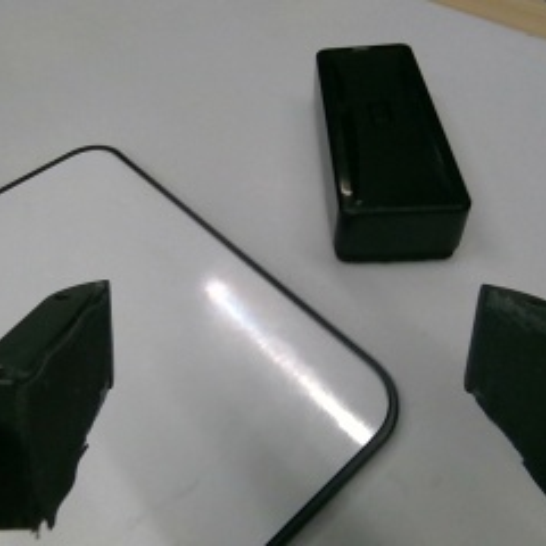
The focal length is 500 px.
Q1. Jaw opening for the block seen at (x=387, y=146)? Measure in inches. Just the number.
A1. 1.8

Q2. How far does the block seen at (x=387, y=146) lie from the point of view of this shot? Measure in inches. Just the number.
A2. 7.9

